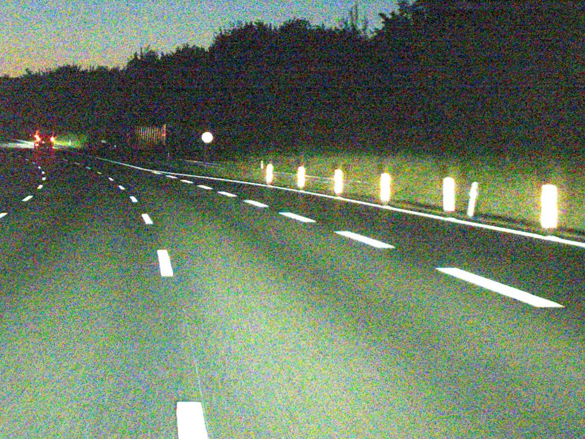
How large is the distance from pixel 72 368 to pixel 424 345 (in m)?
3.21

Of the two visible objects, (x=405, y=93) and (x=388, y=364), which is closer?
(x=388, y=364)

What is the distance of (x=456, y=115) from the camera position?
68.2 metres

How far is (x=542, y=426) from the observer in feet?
33.0

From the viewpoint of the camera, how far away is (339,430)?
10007mm

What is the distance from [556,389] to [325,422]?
2286 millimetres

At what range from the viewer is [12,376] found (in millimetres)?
12119

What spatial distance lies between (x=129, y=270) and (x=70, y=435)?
45.1 feet

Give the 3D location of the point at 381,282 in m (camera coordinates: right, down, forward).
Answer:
(1.12, 0.78, 21.58)

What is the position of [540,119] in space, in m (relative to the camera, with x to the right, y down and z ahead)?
(7.85, -3.14, 54.76)

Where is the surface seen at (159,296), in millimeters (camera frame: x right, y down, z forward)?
(-1477, 852, 19055)

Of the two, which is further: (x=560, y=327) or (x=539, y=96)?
(x=539, y=96)

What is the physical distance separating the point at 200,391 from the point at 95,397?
71cm

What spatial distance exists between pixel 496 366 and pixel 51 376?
3.30 meters

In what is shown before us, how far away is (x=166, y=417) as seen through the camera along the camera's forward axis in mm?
10240

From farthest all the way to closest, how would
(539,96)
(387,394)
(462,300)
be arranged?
1. (539,96)
2. (462,300)
3. (387,394)

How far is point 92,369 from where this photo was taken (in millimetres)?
12507

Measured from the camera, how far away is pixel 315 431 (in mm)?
9805

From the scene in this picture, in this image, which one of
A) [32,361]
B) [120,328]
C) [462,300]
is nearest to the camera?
[32,361]

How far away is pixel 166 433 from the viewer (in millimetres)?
9701

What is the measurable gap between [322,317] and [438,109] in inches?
2066

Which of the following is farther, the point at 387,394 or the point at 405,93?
the point at 405,93

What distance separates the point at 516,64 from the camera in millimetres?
62490
